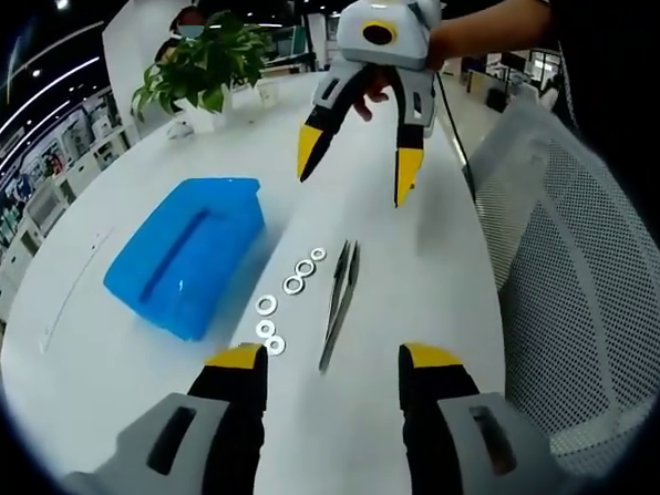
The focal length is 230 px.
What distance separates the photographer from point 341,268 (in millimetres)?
210

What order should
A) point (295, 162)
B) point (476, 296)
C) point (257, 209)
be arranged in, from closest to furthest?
point (476, 296)
point (257, 209)
point (295, 162)

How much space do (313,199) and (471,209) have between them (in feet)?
0.649

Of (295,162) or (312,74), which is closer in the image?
(295,162)

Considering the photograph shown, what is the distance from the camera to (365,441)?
114 mm

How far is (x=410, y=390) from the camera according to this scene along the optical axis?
0.250 ft

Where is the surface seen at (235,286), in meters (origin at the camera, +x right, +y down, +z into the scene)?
(-0.088, 0.036, 0.204)

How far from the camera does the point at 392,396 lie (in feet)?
0.438

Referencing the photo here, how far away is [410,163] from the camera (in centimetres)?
16.6

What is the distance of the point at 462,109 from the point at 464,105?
36.7cm

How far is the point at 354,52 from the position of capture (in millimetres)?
149

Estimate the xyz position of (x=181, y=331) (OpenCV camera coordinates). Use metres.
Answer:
(-0.113, 0.065, 0.144)

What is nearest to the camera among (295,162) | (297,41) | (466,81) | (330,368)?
(330,368)

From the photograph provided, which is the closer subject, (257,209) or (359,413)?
(359,413)

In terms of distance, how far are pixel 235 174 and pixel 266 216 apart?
139mm

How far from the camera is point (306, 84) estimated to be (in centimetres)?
90.1

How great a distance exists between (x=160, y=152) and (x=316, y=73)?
119.9 centimetres

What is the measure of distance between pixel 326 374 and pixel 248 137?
48.6 centimetres

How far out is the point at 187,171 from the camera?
38.6 cm

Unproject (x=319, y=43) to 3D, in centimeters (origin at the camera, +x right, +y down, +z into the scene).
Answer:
(-26.3, -476.9, 394.4)

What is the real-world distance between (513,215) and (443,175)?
0.391ft

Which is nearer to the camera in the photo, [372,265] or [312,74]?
[372,265]

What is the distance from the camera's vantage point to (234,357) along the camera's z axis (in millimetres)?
91
